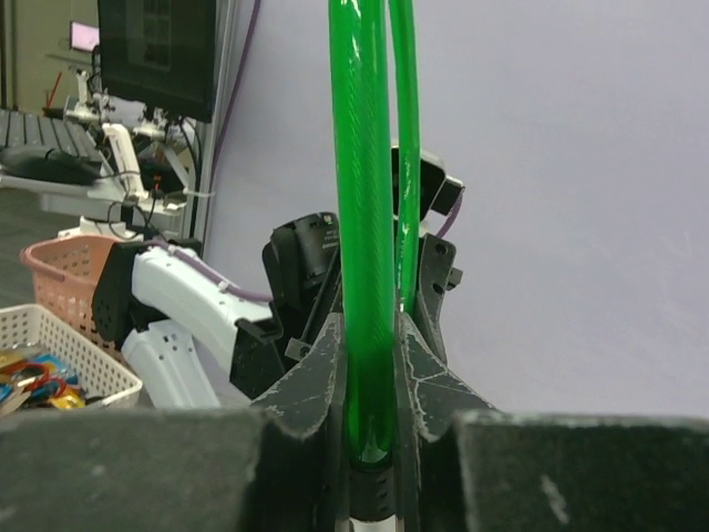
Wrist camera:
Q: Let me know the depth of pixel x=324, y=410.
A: 7.6cm.
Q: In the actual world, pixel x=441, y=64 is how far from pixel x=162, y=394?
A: 52.6cm.
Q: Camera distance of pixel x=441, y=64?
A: 63.0cm.
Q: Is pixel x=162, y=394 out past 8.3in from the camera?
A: Yes.
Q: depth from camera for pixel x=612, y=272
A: 63.4cm.
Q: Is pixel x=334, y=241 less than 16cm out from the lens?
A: No.
